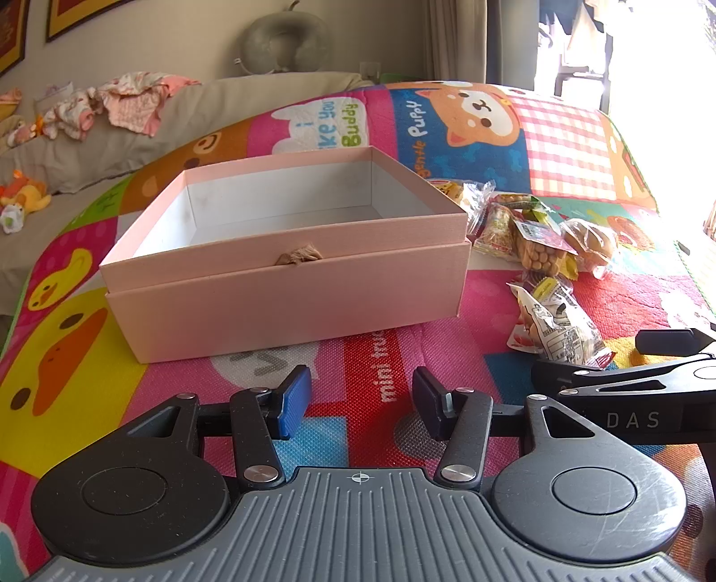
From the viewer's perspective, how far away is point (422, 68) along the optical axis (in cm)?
101.2

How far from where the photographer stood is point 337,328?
0.181 meters

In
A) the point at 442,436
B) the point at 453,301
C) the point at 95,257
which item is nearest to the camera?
the point at 442,436

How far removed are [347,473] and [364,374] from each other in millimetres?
112

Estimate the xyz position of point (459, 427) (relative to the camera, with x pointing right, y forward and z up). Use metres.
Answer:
(0.026, 0.078, -0.034)

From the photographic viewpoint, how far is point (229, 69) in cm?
97.1

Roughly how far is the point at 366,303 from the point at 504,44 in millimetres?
905

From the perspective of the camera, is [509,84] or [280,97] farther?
[280,97]

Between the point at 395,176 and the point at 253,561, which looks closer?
the point at 253,561

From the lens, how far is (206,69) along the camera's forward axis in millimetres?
953

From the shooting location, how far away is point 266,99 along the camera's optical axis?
0.892 metres

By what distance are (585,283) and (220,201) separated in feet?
1.182

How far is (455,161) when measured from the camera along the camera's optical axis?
16.37 inches

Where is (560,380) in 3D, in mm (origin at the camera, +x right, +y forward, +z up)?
(102, 144, -43)

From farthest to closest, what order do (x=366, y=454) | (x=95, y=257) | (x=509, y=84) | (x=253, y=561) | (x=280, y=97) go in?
(x=280, y=97)
(x=509, y=84)
(x=95, y=257)
(x=366, y=454)
(x=253, y=561)

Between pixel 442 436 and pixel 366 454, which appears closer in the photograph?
pixel 442 436

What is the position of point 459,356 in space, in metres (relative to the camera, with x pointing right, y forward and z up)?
(0.058, 0.185, -0.035)

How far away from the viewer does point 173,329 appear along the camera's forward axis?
0.513ft

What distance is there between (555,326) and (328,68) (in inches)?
48.71

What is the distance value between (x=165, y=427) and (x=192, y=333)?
9.0cm

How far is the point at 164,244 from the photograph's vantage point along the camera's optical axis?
0.223 meters

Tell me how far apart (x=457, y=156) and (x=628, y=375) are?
1.240 ft

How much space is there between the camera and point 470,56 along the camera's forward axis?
665mm
